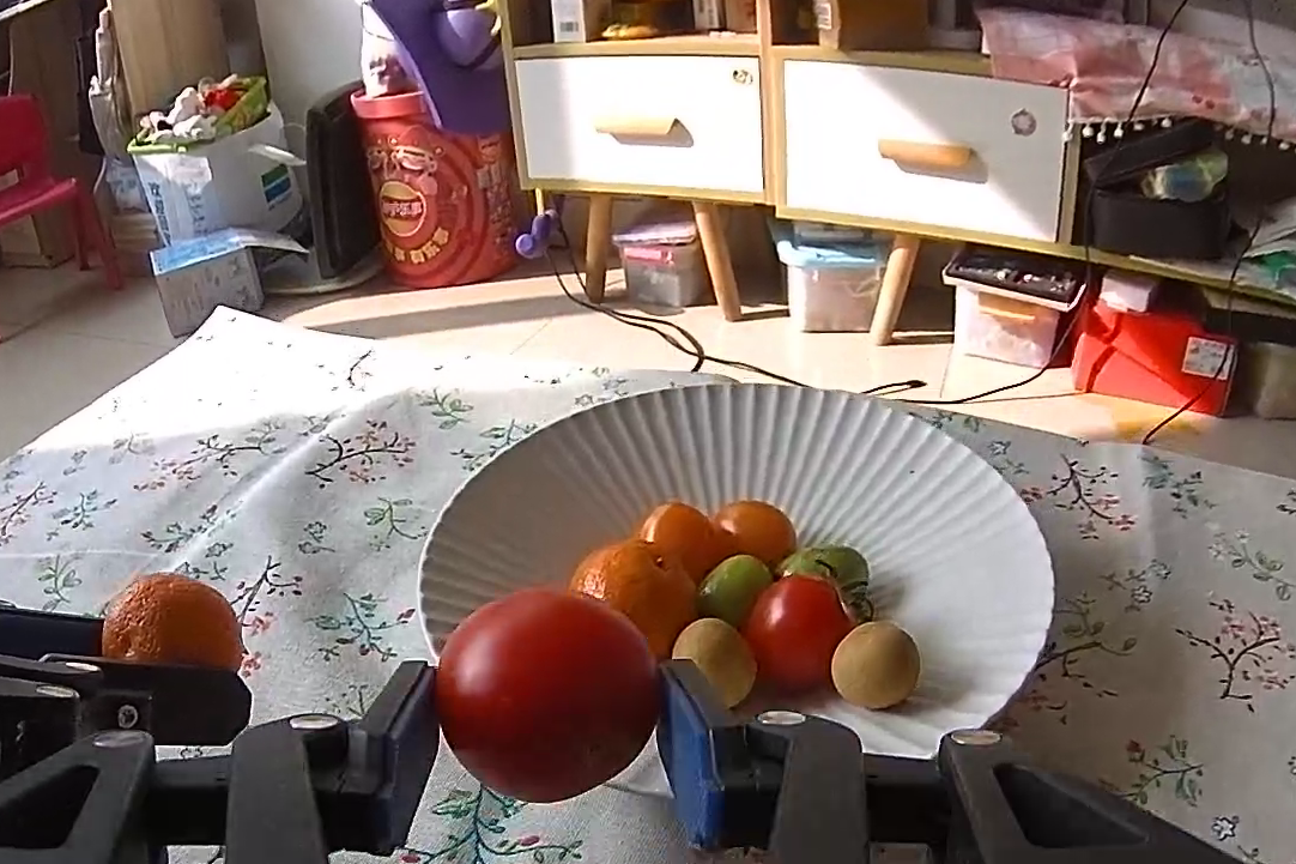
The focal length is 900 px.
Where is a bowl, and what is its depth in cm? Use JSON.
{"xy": [792, 449], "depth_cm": 33.8}
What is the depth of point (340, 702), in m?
0.28
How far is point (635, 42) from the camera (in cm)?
105.0
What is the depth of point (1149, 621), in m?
0.26
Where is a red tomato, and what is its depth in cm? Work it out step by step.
Location: (545, 693)
Opposite edges: (448, 742), (644, 644)
Size in the image = sqrt((644 - 448)**2 + (742 - 644)**2) = 219 px
True size ~ 3.2 cm
Depth = focal length * true size / size in the image = 900 * 3.2 / 219 = 13.2 cm
